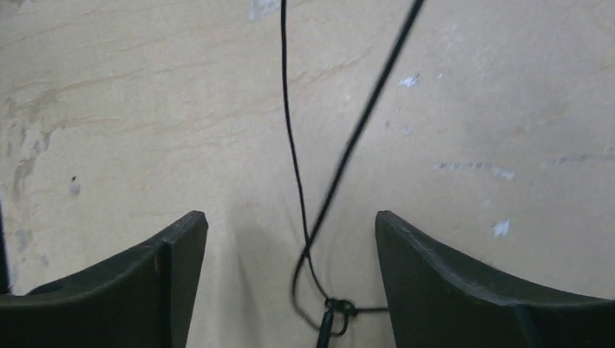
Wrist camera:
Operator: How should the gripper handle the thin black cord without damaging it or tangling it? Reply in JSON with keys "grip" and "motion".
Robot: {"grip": "pinch it gently between the two fingers", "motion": "move slowly and avoid sharp tugs so it does not snag or tighten"}
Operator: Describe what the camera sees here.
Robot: Two dark gripper fingers reach in from the bottom corners over a pale, worn surface. Between them, thin black cord runs down from the top of the view and is tied together near the bottom.
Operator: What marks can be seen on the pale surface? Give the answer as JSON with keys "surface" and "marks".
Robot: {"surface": "pale and worn", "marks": ["light whitish scuffs", "faint streaks", "small scattered spots"]}
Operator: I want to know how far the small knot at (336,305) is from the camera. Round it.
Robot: Depth: 0.15 m.
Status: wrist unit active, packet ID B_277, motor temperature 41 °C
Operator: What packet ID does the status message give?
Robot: The packet ID is B_277.
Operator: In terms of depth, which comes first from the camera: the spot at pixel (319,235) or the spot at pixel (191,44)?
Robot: The spot at pixel (319,235), by the look of it.
